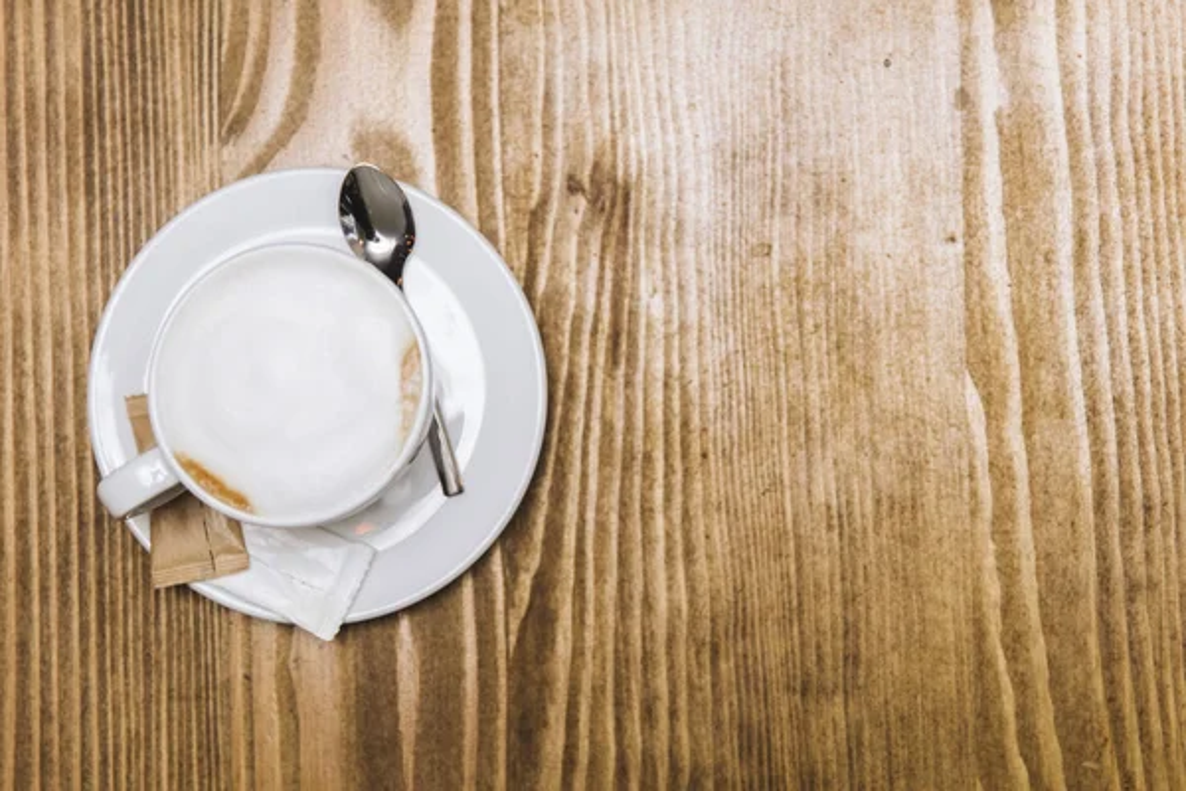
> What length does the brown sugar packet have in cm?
Physically, the brown sugar packet is about 7.0 centimetres in length.
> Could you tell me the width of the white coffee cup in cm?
Width-wise, the white coffee cup comes in at 9.3 centimetres.
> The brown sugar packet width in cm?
Side to side, the width of the brown sugar packet is about 2.7 centimetres.
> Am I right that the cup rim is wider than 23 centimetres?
no
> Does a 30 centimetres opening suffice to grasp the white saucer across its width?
yes
